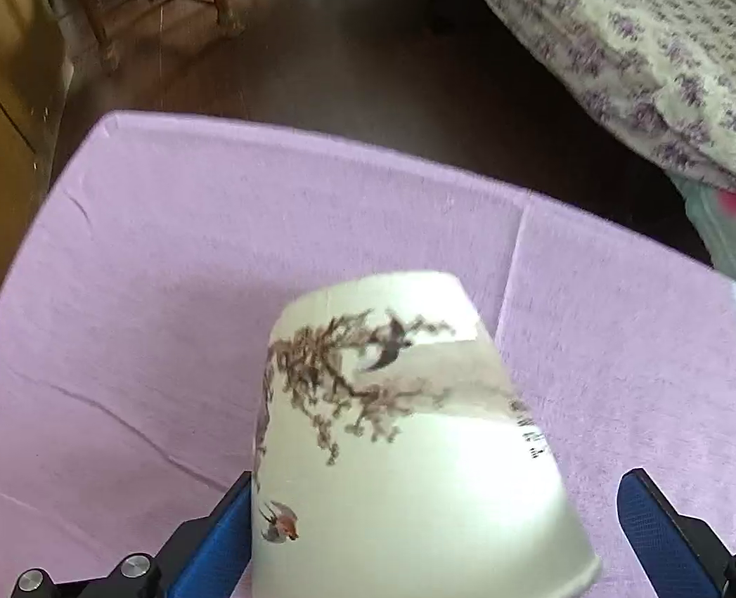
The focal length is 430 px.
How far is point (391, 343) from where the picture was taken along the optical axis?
0.10m

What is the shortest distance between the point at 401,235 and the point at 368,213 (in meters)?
0.01

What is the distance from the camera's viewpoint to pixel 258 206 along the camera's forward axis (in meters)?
0.16

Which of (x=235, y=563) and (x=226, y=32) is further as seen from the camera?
(x=226, y=32)

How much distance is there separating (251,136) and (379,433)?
14.3 centimetres

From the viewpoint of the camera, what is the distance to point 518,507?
78 millimetres

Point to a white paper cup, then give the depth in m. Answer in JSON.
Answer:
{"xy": [415, 479], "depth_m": 0.079}

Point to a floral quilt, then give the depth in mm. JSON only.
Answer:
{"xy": [689, 59], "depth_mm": 434}

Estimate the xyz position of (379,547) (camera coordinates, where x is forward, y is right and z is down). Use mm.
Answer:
(73, 1, 47)

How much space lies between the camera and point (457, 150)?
2.632 feet

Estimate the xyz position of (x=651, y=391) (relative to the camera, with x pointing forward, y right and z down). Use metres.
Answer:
(0.123, 0.097, 0.030)

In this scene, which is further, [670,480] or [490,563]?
[670,480]

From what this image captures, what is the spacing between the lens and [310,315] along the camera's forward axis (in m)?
0.10

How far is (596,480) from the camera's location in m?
0.11

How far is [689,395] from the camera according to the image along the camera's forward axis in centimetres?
12.2

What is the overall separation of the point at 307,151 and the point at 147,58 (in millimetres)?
1287

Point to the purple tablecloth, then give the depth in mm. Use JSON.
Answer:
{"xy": [127, 296], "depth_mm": 148}

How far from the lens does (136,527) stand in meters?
0.11

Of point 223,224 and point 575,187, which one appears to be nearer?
point 223,224

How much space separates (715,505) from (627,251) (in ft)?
0.34
